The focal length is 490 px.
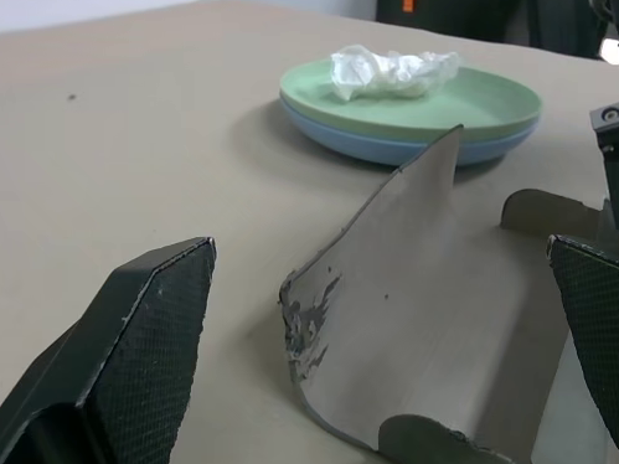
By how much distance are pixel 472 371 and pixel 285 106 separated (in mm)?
216

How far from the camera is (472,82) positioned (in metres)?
0.383

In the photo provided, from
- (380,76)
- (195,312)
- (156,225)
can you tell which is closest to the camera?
(195,312)

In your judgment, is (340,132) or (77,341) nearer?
(77,341)

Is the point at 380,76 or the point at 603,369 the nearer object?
the point at 603,369

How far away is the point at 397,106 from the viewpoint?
372 millimetres

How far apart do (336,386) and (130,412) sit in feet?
0.332

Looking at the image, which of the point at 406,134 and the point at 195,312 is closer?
the point at 195,312

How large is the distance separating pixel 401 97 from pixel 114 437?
0.360 meters

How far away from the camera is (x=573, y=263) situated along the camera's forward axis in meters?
0.091

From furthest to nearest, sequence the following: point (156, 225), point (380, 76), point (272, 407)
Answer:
point (380, 76), point (156, 225), point (272, 407)

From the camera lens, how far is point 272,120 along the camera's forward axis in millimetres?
366

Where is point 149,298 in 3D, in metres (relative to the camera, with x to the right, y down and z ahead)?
(-0.023, 0.010, 0.073)

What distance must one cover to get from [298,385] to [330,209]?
136mm

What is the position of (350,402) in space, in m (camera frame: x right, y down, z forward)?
(0.013, 0.053, 0.155)

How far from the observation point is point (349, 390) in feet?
0.520

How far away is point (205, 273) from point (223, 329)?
93mm

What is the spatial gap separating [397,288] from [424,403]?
0.053 meters

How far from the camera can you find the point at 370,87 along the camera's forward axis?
1.227 ft

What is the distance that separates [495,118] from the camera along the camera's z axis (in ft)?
1.150

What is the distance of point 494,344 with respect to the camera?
18.0cm

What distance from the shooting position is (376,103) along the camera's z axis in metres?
0.375

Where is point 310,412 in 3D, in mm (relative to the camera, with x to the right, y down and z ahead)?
(1, 55, 151)
